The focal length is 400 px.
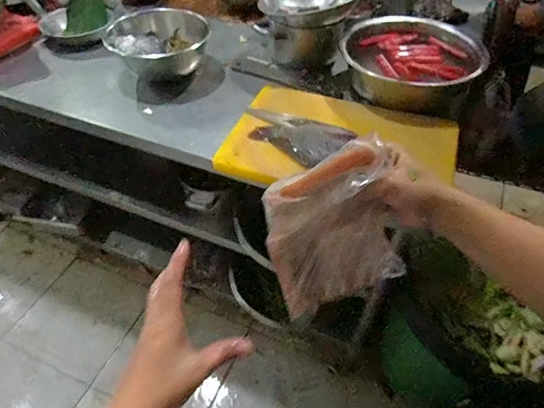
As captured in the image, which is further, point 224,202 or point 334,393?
point 334,393

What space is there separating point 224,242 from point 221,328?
19.89 inches

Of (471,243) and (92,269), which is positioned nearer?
(471,243)

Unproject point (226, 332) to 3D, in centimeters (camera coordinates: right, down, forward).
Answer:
(-17.4, 49.0, 148.8)

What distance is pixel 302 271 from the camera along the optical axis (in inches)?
19.52

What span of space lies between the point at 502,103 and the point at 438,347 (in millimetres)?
793

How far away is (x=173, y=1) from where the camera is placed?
4.740ft

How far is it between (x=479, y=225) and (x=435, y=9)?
1.23m

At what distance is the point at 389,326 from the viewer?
1.07 metres

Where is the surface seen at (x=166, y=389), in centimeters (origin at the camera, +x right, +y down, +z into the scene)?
(-8.7, 15.5, 32.5)

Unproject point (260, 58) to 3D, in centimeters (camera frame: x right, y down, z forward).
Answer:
(-3.0, -39.4, 110.4)

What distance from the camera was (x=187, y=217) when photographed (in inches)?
45.53

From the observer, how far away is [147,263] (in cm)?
156.8

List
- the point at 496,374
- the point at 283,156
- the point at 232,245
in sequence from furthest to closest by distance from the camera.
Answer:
1. the point at 232,245
2. the point at 496,374
3. the point at 283,156

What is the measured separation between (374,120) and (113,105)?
0.62 meters

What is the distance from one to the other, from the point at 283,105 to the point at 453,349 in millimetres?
730

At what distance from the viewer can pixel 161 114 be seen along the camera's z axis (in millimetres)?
930

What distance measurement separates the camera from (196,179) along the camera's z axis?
3.618 feet

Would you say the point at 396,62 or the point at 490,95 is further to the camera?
the point at 490,95

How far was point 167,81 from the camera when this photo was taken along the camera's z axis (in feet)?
3.39

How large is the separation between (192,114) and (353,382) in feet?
3.47

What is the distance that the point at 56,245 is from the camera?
1.86m

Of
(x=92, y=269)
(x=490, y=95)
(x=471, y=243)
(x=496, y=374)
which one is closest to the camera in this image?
(x=471, y=243)
